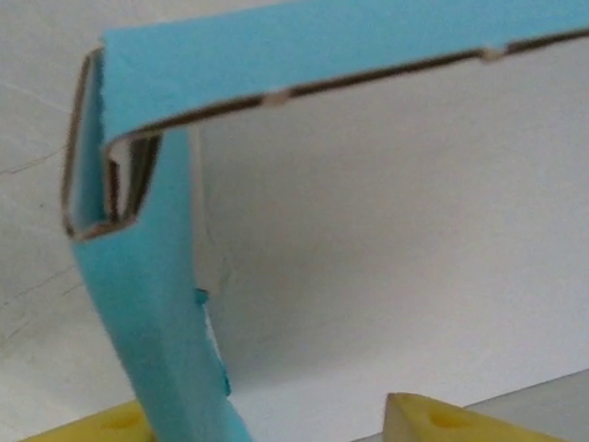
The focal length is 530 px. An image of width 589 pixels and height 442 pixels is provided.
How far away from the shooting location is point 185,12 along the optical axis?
14.6 cm

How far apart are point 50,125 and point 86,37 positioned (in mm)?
25

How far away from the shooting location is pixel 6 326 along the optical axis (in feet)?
0.40

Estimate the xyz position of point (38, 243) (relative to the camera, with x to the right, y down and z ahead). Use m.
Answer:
(-0.062, 0.005, 0.125)

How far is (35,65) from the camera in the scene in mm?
127

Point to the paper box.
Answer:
(395, 33)

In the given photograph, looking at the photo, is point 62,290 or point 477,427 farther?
point 62,290

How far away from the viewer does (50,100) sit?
128 millimetres

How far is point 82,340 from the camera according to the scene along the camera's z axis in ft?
0.42

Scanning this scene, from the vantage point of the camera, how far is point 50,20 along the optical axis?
129mm

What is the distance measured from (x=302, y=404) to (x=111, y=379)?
0.05 meters

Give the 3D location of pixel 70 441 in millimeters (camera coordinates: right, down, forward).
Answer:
(-31, 30, 72)

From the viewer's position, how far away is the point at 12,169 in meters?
0.12

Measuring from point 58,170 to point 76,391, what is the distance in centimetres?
5.4

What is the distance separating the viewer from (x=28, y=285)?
4.87 inches
